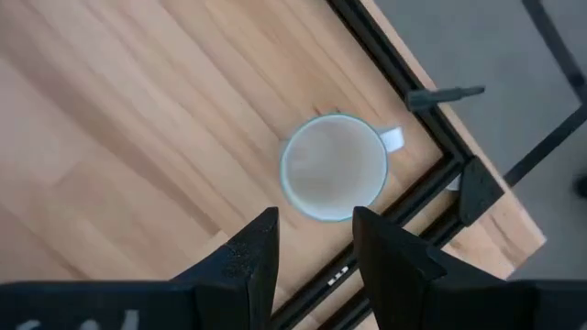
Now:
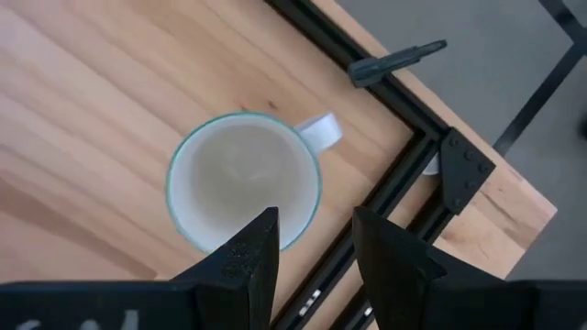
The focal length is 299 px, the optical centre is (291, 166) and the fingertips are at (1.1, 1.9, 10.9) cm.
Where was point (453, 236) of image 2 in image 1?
[459, 246]
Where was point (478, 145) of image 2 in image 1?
[493, 173]
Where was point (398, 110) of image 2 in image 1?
[436, 134]
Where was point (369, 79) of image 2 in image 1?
[420, 106]
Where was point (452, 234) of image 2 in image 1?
[459, 243]
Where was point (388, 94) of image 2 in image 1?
[431, 121]
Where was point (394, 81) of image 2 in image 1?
[439, 111]
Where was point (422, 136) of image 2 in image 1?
[450, 158]
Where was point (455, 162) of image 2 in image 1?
[473, 184]
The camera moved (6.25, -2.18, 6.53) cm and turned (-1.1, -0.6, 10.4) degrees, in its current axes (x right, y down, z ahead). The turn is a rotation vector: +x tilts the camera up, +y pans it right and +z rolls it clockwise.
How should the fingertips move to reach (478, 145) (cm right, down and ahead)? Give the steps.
In image 1: (493, 173)
Lens distortion: small, but the parallax is too slight for a reliable depth
Depth by eye: about 30.4 cm
Right of the camera: about 19.2 cm
Down from the camera: about -2.2 cm
Offset = (right, down, depth) - fingertips = (19.2, -2.2, 30.4) - (1.1, 1.9, 10.9) = (18.1, -4.1, 19.5) cm
Would closing now pinch that exact spot? no
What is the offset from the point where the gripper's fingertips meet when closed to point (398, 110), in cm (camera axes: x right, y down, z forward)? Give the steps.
In image 1: (436, 134)
Lens distortion: small
Corrected for the turn = (436, 134) rotated by (1.1, 0.6, -10.4) degrees = (432, 102)
Shift in x = 432 - 398 = 34 px
Pixels from centre = 432 - 291 = 141 px
Depth = (focal length * move right - pixels from centre * move ahead) / shift = (299 * 6.25 - 141 * 6.53) / 34 = (1868.75 - 920.73) / 34 = 948.02 / 34 = 27.9 cm
Right of the camera = (x - centre x) * depth / focal length = (398 - 291) * 27.9 / 299 = 10.0 cm
Down from the camera = (y - centre y) * depth / focal length = (110 - 166) * 27.9 / 299 = -5.2 cm
Offset = (right, down, depth) - fingertips = (10.0, -5.2, 27.9) - (1.1, 1.9, 10.9) = (8.9, -7.1, 17.0) cm
Would closing now pinch that exact spot? no
